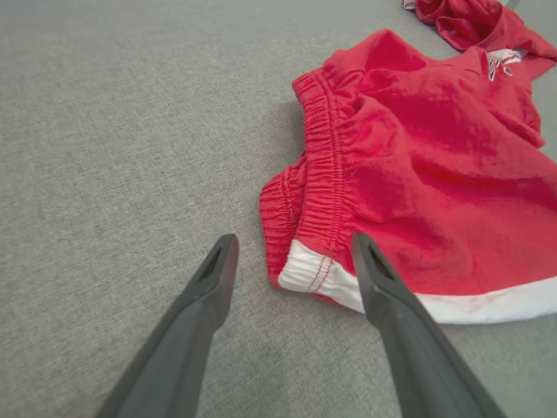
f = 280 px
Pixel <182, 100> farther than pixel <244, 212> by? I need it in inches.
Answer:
1.4 inches.
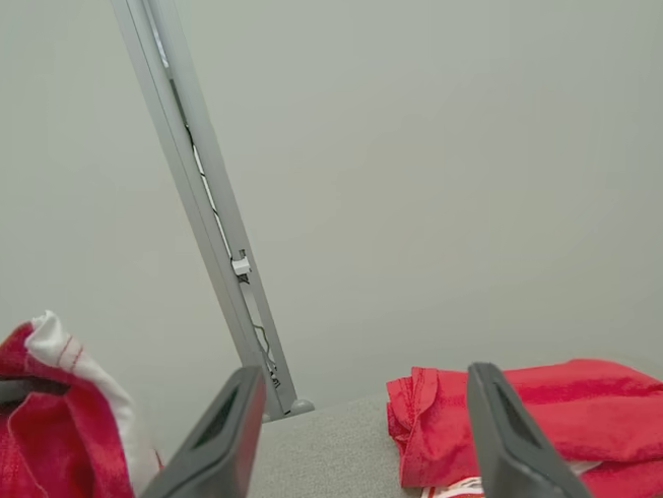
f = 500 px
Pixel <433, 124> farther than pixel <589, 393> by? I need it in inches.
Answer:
15.2 inches.
